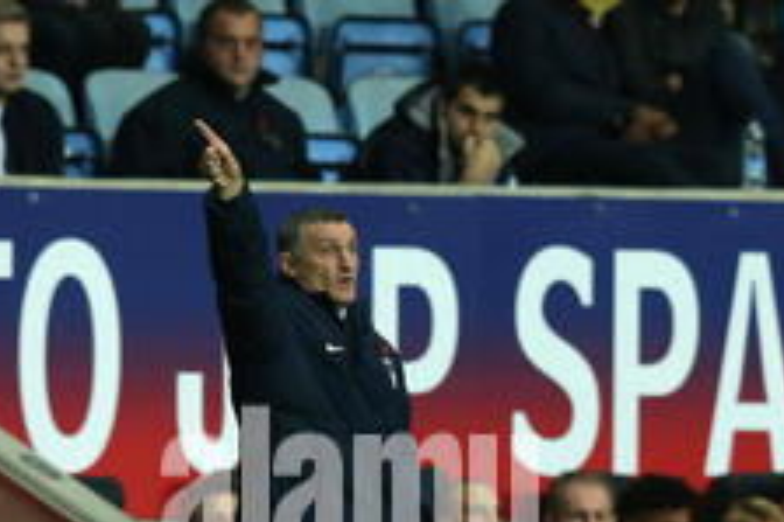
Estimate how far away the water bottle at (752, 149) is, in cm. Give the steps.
Endpoints: (754, 121), (753, 187)
Physical size ≈ 25.4 cm
Size in the image = √((754 - 753)² + (187 - 121)²) = 66 px
Focal length ≈ 4070 px
Distance from the camera = focal length · physical size / size in the image = 4070 · 25.4 / 66 = 1566.3 cm
